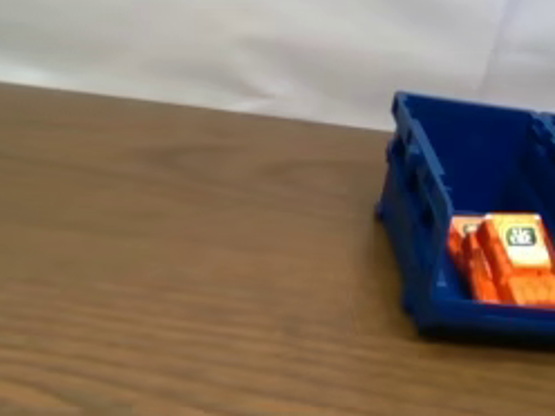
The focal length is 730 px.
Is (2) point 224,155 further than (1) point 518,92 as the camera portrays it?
No

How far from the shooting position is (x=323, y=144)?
596 millimetres

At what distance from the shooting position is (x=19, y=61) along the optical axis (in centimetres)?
60.1

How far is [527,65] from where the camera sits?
0.60 metres

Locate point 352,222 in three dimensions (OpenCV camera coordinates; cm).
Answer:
(5.0, 1.0, 49.3)

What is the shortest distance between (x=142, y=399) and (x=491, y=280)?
0.20m

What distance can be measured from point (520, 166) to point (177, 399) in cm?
28.3

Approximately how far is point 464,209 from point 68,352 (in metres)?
0.30

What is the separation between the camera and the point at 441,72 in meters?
0.60

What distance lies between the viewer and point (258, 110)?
0.62m

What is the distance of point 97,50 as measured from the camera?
595mm

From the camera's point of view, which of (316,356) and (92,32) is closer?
(316,356)

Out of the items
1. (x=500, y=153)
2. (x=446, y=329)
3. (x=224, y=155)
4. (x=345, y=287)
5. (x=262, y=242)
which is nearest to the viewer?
(x=446, y=329)

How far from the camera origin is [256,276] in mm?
421

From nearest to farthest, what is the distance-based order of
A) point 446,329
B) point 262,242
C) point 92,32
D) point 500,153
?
1. point 446,329
2. point 262,242
3. point 500,153
4. point 92,32

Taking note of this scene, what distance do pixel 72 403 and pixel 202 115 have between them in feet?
1.10

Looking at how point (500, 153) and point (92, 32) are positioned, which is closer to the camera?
point (500, 153)

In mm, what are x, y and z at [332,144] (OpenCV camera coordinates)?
(45, -52, 598)

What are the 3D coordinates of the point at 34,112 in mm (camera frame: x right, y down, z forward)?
(-190, -74, 566)

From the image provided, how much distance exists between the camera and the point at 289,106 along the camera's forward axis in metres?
0.62

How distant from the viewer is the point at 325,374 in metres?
0.36

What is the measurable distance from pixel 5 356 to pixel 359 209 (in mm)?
263

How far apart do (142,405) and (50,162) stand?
23.8cm
